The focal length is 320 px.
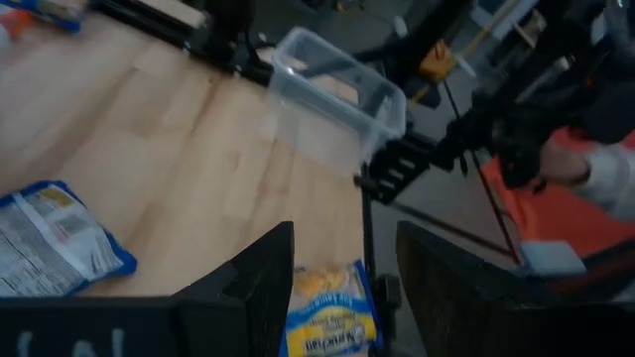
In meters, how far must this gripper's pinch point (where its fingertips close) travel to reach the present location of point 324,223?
0.442

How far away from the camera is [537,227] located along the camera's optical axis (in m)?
2.614

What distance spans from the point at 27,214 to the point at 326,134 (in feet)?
1.397

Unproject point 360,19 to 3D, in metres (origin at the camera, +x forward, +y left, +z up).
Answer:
(3.878, -0.497, 1.969)

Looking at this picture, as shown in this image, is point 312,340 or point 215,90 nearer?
point 312,340

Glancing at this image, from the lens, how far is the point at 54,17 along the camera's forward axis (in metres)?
0.523

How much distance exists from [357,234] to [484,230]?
2250 mm

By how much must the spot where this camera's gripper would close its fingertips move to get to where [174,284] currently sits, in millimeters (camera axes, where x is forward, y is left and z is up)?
(270, 183, -103)

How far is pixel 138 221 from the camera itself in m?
0.404

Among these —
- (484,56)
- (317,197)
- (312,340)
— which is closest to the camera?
(312,340)

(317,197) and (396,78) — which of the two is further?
(396,78)

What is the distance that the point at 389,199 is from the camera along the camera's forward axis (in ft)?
3.072

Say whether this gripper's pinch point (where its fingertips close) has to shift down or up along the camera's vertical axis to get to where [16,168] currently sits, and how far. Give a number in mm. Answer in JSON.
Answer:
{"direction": "up", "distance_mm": 35}

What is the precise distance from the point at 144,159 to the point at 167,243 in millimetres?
139

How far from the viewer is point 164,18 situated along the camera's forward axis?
0.668 meters

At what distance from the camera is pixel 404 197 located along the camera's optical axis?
7.316 feet

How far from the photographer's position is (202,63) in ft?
2.172

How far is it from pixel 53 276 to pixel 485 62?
5917mm

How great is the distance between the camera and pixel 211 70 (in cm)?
66.2

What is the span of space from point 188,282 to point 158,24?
542 millimetres

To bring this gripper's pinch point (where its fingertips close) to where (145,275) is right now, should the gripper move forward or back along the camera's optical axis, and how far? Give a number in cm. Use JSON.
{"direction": "forward", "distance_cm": 26.1}

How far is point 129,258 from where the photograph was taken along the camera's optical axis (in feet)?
1.186

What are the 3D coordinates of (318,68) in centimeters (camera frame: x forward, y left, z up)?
(67.0, 0.2, 23.5)

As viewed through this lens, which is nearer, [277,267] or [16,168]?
[277,267]

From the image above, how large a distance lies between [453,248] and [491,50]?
591.8cm

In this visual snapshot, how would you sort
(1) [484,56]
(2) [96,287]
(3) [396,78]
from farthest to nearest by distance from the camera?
(1) [484,56] → (3) [396,78] → (2) [96,287]

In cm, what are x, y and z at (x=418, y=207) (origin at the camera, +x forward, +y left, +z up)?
(223.7, -68.6, -18.2)
